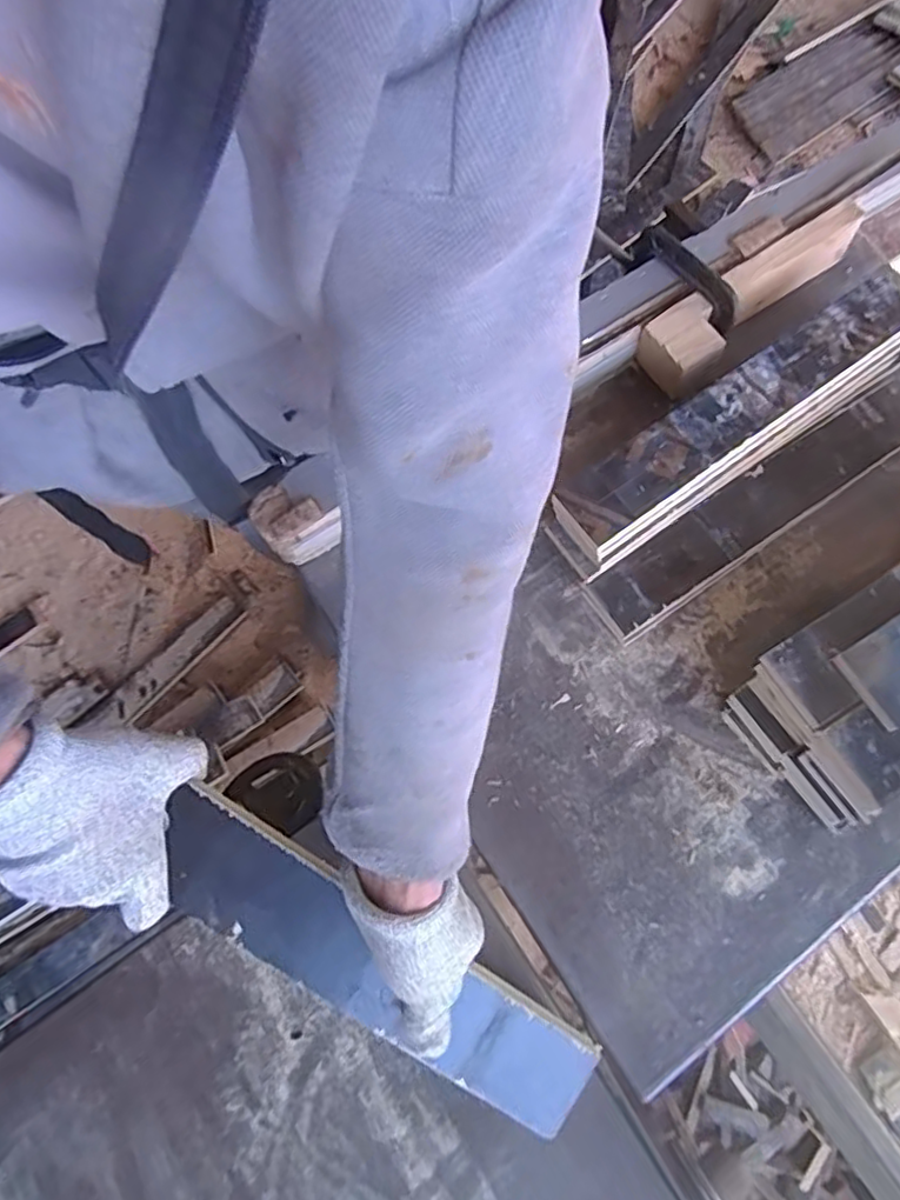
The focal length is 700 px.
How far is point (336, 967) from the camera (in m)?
0.450
